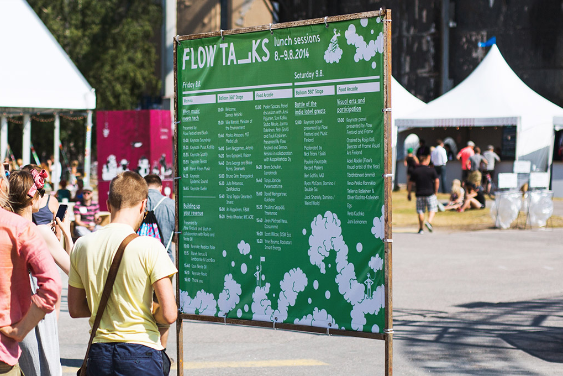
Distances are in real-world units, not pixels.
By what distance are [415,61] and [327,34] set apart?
39.3 metres

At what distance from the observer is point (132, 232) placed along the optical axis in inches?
218

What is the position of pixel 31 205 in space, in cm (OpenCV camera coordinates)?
(-155, 11, 724)

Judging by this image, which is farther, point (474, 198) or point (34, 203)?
point (474, 198)

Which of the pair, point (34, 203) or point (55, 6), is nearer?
point (34, 203)

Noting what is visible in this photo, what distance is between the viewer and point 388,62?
695cm

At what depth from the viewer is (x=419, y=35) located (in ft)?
150

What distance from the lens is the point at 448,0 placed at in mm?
44878

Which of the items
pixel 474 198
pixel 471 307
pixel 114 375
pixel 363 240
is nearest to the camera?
pixel 114 375

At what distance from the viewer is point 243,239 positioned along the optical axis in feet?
25.6

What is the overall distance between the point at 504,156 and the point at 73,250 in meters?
38.0

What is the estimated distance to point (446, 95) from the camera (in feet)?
119

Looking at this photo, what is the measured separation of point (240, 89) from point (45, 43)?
27.1 metres

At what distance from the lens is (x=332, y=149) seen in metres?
7.29

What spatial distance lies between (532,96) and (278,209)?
3009 centimetres

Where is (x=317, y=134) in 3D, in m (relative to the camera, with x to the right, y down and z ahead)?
(0.22, -0.33, 7.36)

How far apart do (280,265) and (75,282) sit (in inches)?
89.5

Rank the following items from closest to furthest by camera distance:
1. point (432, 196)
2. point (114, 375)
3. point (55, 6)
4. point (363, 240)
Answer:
1. point (114, 375)
2. point (363, 240)
3. point (432, 196)
4. point (55, 6)

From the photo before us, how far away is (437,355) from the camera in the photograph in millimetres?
12010

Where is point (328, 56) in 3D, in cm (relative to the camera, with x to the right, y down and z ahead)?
(28, -79, 725)

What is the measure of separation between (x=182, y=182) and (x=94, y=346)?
2.83m

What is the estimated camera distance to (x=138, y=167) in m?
26.5

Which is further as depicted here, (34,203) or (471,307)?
(471,307)
